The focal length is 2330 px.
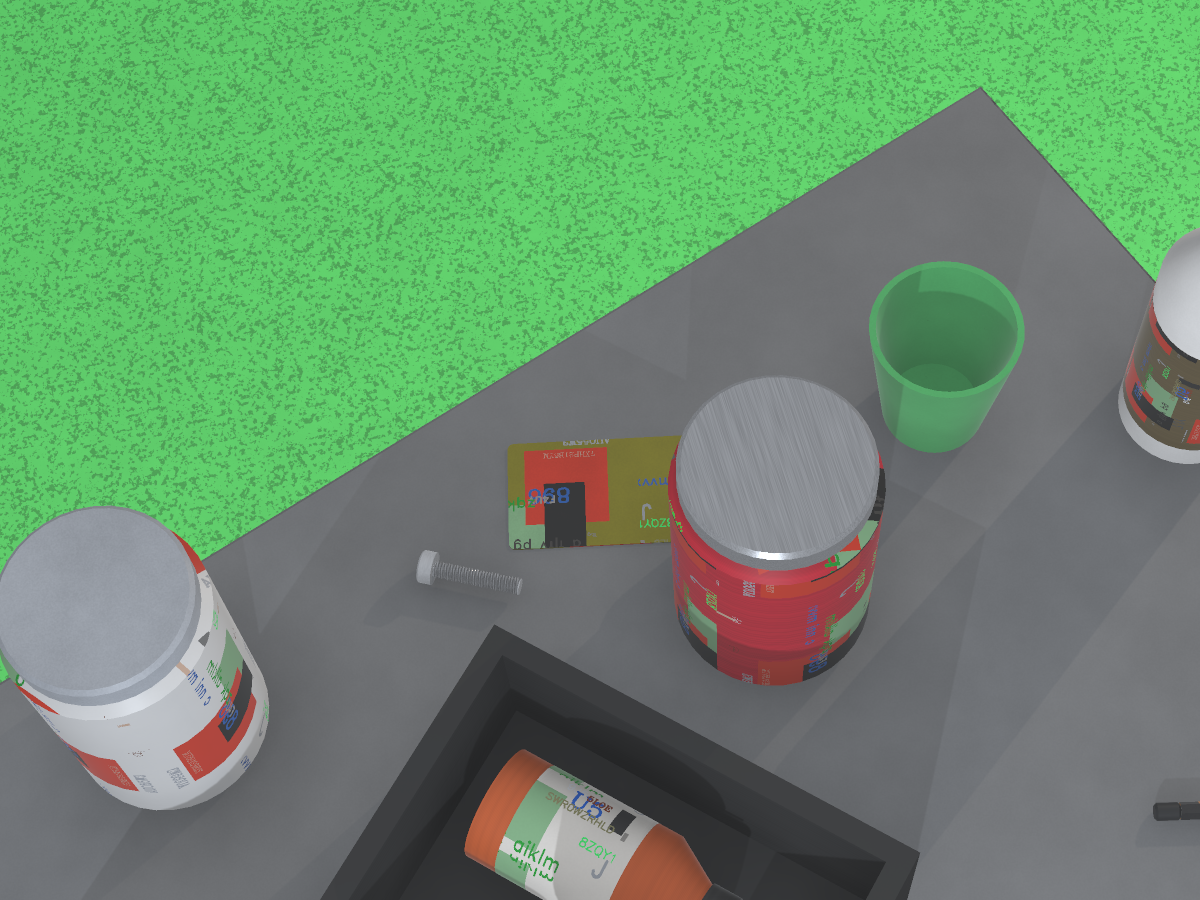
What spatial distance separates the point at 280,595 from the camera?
1.073 meters

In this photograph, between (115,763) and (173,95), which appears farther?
(173,95)

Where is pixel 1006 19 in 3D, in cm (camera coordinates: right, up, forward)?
(38.8, 41.1, 222.2)

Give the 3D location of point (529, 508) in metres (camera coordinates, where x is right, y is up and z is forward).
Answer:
(-0.033, -0.027, 1.084)

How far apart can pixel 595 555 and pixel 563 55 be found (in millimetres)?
1233

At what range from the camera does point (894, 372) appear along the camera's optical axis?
40.08 inches

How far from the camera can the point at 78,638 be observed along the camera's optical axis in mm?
906

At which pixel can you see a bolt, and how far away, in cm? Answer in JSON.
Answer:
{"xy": [462, 574], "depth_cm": 106.2}

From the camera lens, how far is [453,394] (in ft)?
6.828

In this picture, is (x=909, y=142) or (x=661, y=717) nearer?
(x=661, y=717)

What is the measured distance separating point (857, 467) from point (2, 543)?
1282mm

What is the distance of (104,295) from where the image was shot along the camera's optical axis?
214.3cm

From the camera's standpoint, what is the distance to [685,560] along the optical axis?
0.960m

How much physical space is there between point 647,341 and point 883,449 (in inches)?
4.93

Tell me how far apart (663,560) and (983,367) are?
173mm

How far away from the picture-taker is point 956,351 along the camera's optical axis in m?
1.089

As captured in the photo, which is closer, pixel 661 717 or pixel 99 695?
pixel 99 695

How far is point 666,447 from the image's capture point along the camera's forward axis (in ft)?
3.589
